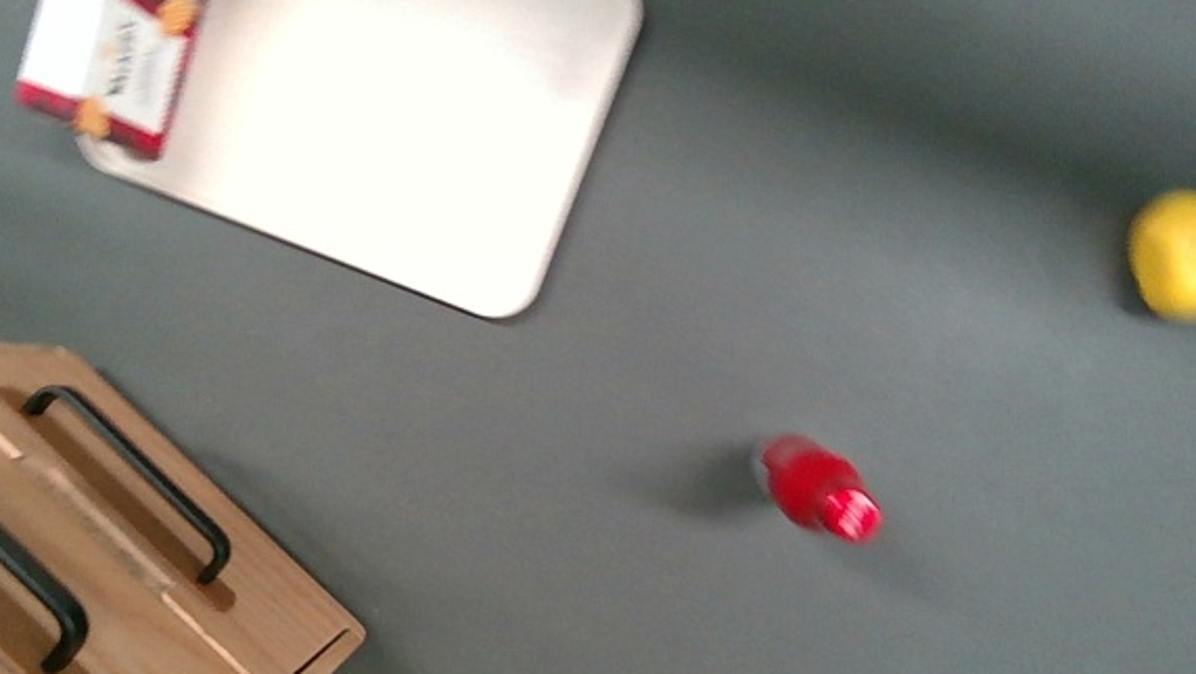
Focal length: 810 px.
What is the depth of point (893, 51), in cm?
57.4
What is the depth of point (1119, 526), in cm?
59.6
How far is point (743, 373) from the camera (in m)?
0.608
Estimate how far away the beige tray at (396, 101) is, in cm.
62.4
